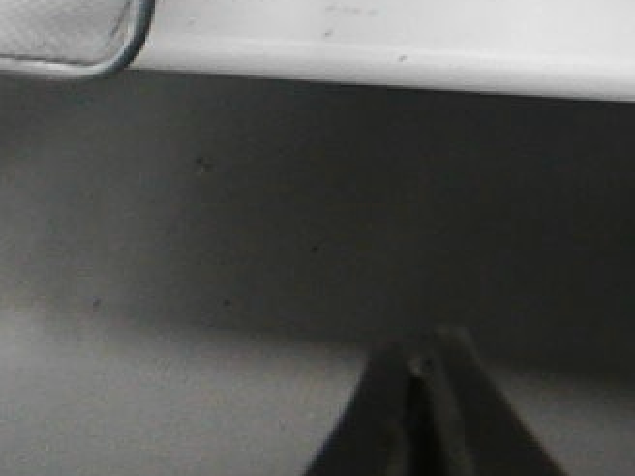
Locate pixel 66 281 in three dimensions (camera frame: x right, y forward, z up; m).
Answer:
(-0.310, 1.240, -0.052)

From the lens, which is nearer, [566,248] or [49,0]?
[49,0]

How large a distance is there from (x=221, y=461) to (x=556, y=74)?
0.873 meters

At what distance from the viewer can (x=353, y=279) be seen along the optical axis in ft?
3.713

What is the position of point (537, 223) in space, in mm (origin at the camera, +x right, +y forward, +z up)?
(252, 1082, 16)

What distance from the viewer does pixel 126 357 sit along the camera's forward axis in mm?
1194

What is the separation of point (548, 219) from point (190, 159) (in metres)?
0.458

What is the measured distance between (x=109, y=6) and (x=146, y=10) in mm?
143

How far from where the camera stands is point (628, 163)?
1065 mm

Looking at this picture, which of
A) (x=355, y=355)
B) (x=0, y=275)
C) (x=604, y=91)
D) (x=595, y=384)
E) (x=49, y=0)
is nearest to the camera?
(x=604, y=91)

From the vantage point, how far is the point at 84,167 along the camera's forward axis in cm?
127.1

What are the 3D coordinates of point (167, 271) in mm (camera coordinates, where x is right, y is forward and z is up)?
(-182, 1203, -40)

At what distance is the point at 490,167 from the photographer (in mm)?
1112

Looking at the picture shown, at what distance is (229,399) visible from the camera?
1145 mm

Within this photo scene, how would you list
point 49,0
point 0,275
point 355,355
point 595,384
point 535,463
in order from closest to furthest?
point 535,463, point 49,0, point 595,384, point 355,355, point 0,275

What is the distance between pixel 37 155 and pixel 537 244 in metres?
0.664

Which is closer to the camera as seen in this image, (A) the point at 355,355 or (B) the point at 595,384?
(B) the point at 595,384

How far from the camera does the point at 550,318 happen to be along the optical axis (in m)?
1.056

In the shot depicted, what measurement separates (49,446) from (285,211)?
38.9 centimetres

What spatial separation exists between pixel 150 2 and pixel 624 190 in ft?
2.921

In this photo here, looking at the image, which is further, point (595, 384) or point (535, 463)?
point (595, 384)

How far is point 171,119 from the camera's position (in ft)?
4.100

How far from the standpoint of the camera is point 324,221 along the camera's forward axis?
45.59 inches
